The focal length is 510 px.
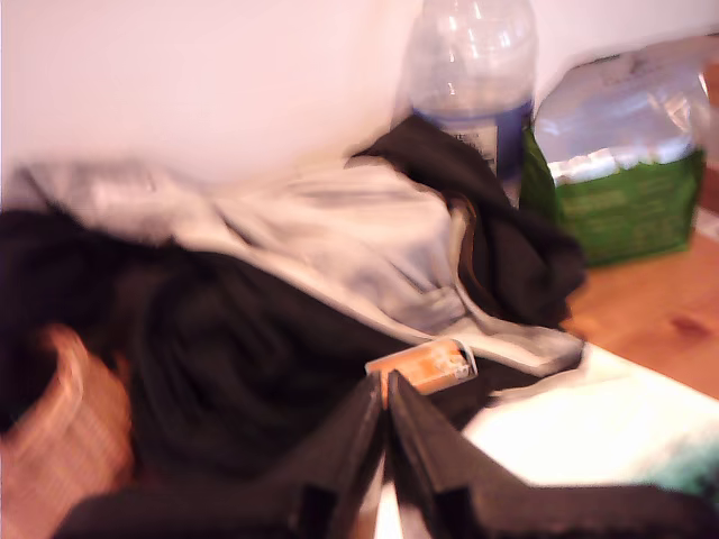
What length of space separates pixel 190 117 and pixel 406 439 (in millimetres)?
556

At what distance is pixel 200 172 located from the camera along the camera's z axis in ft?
1.973

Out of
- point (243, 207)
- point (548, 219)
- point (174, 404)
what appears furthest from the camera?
point (548, 219)

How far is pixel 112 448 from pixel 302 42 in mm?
462

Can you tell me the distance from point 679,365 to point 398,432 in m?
0.459

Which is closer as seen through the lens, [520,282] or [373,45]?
[520,282]

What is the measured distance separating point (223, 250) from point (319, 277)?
0.281 feet

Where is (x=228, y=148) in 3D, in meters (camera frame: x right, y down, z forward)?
(-0.164, -0.150, 0.604)

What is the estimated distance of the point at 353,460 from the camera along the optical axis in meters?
0.087

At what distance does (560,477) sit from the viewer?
39.3 cm

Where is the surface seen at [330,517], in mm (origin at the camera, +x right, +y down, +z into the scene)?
(-5, 33, 70)

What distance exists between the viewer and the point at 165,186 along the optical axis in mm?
481

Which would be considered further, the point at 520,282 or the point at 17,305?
the point at 520,282

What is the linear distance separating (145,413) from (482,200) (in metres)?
0.367

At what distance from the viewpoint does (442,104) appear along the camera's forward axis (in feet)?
1.973

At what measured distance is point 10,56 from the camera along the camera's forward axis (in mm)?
474

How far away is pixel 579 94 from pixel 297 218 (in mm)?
300

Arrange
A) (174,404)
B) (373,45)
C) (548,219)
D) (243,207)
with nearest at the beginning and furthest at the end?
(174,404)
(243,207)
(548,219)
(373,45)

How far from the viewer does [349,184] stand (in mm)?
541

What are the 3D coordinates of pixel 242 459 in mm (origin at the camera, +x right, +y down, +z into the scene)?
(-96, 142, 392)

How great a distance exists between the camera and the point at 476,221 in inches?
20.64

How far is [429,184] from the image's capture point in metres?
0.558

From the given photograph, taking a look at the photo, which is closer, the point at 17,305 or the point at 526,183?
the point at 17,305
